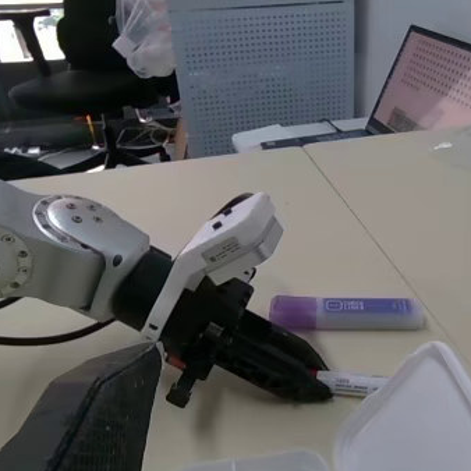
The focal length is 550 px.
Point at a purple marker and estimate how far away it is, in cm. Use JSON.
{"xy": [297, 312], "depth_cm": 41.3}
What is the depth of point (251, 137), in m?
1.205
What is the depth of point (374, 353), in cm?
39.1
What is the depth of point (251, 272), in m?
0.333
